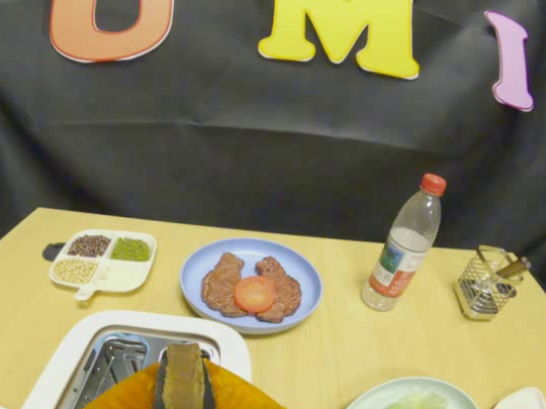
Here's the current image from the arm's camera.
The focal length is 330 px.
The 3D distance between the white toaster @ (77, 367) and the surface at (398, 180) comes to 737 mm.
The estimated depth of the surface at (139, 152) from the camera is 623 mm.
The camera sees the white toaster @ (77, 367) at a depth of 129 mm.
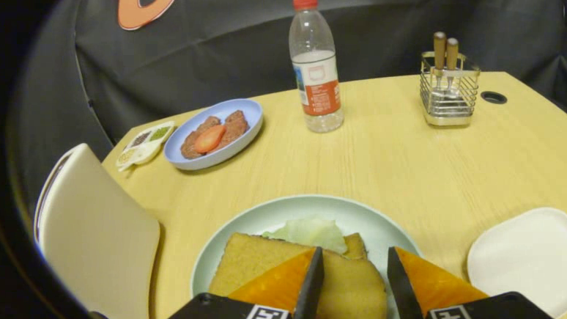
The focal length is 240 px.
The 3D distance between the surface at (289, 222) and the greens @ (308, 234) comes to 29 mm.
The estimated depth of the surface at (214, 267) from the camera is 200 mm.
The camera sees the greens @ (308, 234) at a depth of 194 mm.
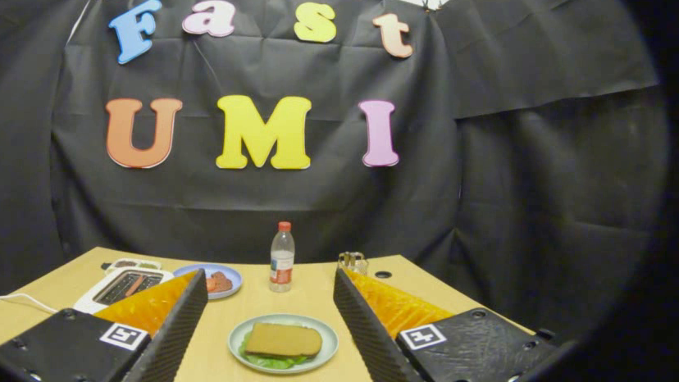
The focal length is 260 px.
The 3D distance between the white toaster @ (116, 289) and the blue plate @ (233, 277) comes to 422 mm.
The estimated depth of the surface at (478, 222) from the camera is 1025 mm.
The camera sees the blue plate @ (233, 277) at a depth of 669 mm.
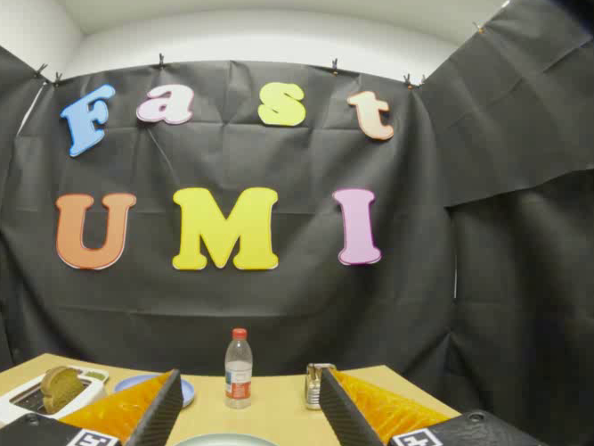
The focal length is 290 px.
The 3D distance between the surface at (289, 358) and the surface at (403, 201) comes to 774 mm.
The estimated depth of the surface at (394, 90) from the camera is 1172 mm.
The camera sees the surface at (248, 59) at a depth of 1080 mm.
